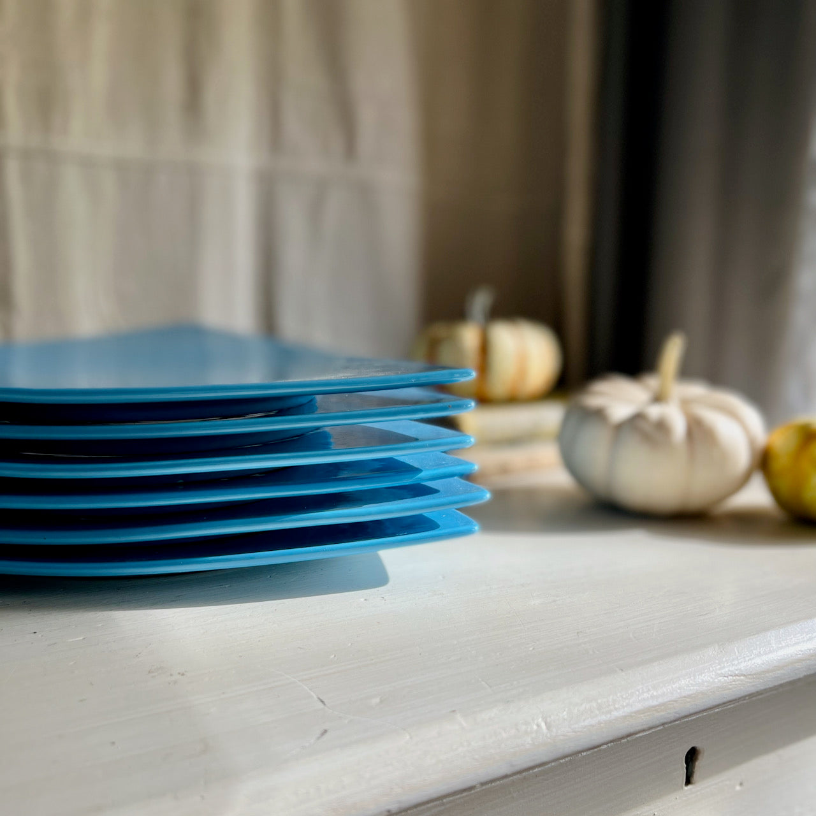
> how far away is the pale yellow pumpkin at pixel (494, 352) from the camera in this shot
The pale yellow pumpkin at pixel (494, 352) has a depth from the camera of 69.5 centimetres.
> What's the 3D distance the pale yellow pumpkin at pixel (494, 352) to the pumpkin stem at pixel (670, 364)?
As the crow flies, the pale yellow pumpkin at pixel (494, 352) to the pumpkin stem at pixel (670, 364) is 17.3 centimetres.
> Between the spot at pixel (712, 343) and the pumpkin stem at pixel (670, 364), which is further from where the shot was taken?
Of the pumpkin stem at pixel (670, 364) and the spot at pixel (712, 343), the more remote from the camera is the spot at pixel (712, 343).
